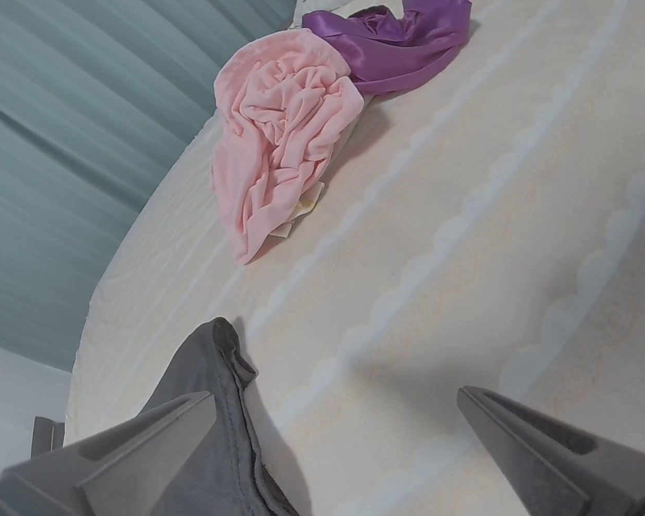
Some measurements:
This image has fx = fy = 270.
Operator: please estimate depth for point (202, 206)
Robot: 458 mm
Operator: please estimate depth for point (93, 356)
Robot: 647 mm
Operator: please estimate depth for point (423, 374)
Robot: 123 mm
